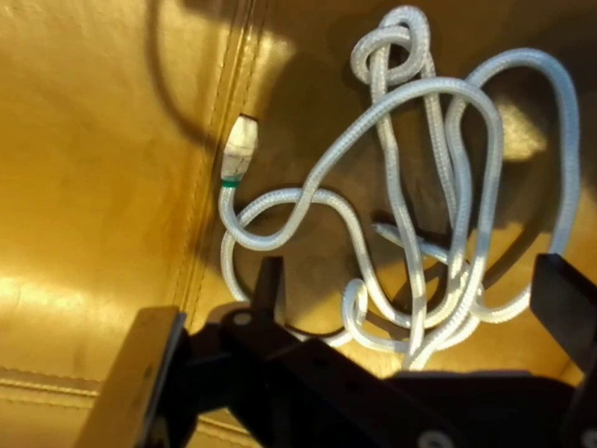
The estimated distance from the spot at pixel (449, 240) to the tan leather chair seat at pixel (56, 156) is 0.18 m.
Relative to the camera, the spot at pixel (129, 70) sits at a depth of 0.19 m.
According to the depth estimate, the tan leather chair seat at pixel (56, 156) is 0.20 m from the camera.
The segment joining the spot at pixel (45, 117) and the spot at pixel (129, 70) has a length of 0.04 m.
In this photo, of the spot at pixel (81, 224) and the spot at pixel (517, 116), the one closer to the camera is the spot at pixel (517, 116).
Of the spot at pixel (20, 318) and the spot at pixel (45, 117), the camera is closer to the spot at pixel (45, 117).
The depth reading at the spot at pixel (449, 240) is 0.21 m.
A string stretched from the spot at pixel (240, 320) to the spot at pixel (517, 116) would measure 0.15 m.
